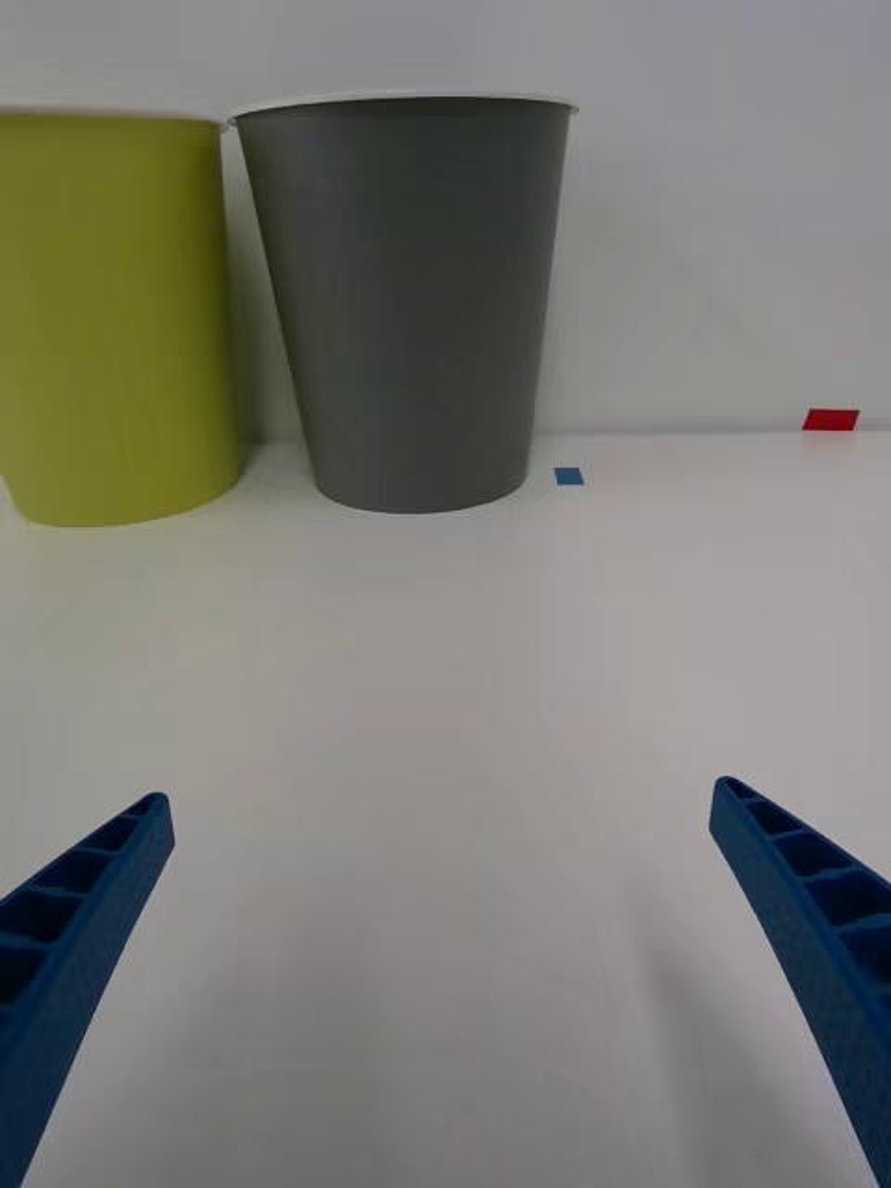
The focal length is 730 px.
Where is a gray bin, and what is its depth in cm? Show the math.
Position in the image: (409, 279)
Edge pixels: (404, 97), (404, 511)
Apparent span = 511 − 97 = 414 px
Physical span ≈ 22.6 cm
Depth = focal length × physical span ÷ apparent span = 730 × 22.6 ÷ 414 = 39.9 cm
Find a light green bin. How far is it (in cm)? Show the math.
Position in the image: (116, 368)
Edge pixels: (119, 116), (119, 522)
Apparent span = 522 − 116 = 406 px
Physical span ≈ 22.9 cm
Depth = focal length × physical span ÷ apparent span = 730 × 22.9 ÷ 406 = 41.2 cm
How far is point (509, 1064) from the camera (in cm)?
17.2
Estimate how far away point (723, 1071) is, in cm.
16.9
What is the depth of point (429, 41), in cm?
49.2
